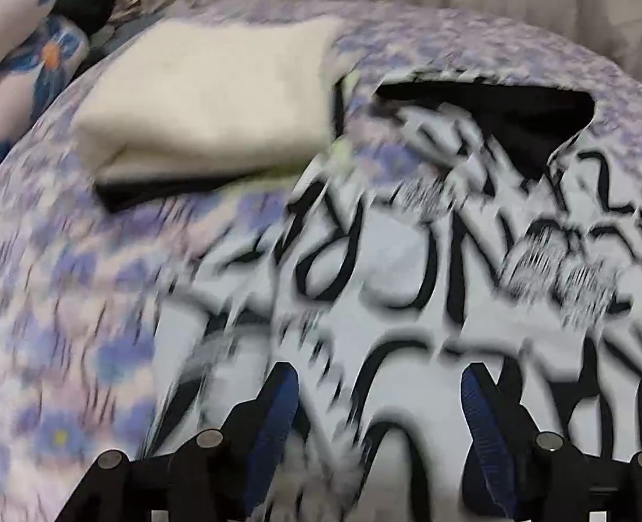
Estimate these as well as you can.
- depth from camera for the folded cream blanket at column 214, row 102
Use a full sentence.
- The distance from the camera to the folded cream blanket at column 214, row 102 is 29.3 cm.
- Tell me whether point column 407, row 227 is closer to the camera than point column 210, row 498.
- no
